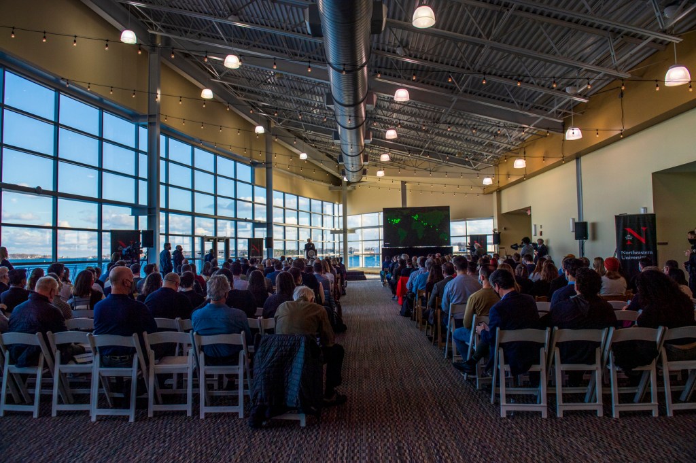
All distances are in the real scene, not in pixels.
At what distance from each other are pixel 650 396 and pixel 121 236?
402 inches

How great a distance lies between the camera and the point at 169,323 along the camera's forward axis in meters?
4.07

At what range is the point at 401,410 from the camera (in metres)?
3.55

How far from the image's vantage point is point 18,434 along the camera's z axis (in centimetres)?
320

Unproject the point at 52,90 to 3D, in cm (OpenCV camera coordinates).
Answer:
(-638, -304, 905)

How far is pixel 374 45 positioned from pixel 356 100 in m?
1.36

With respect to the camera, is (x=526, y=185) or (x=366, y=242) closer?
(x=526, y=185)

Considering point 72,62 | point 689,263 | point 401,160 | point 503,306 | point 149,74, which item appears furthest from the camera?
point 401,160

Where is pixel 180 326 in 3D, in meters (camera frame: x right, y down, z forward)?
(-1.60, 0.90, 3.99)

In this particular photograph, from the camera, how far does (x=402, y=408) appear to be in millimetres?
3600

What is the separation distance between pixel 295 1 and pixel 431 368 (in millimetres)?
6841

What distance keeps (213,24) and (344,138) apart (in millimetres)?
4346

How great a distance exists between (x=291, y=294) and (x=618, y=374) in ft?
11.2

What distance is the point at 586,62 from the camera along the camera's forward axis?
880cm

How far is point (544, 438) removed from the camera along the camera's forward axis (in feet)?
9.82

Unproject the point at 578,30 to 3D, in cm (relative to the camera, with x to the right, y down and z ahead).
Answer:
(417, -363, 758)

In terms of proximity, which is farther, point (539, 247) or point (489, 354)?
point (539, 247)

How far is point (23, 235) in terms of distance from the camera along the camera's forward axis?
852cm

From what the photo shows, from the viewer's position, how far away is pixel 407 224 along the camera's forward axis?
60.4ft

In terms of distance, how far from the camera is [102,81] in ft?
32.9

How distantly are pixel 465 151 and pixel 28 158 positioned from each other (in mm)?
14523

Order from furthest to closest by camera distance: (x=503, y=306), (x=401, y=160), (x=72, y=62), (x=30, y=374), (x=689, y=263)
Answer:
(x=401, y=160), (x=72, y=62), (x=689, y=263), (x=30, y=374), (x=503, y=306)
